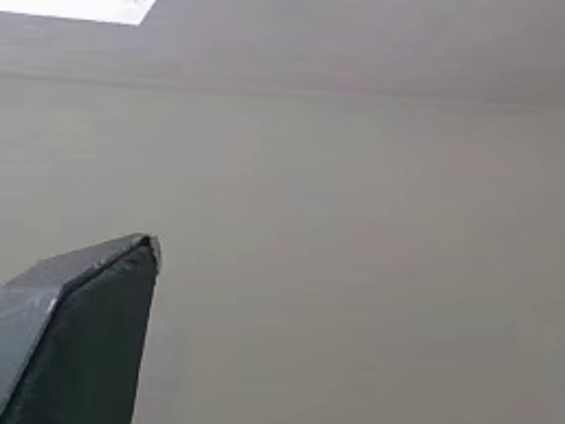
Quick one: depth of the surface at (x=464, y=339), in centimeters? Round it. Answer in a sentence. Answer: The surface at (x=464, y=339) sits about 14 centimetres away.
Give me the range from the camera to the surface at (x=196, y=29). Use centimeters. Round it. Answer in a sentence. Answer: The camera is 23 centimetres from the surface at (x=196, y=29).
Let me know the depth of the surface at (x=130, y=69). Use centimeters. Round it. Answer in a sentence. Answer: It's 21 centimetres away.
